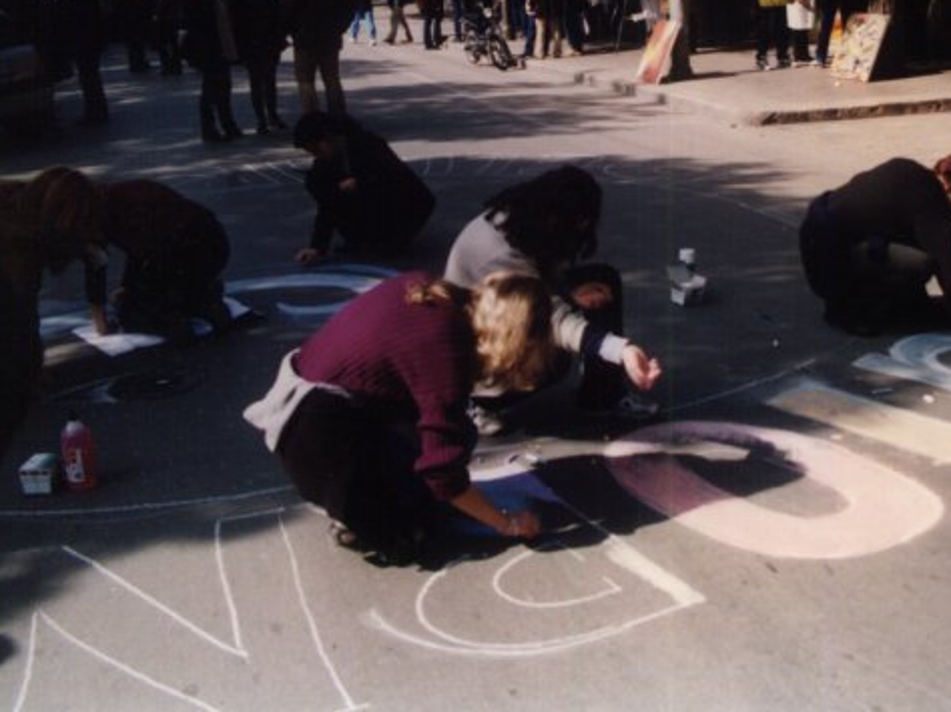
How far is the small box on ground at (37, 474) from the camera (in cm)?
444.1
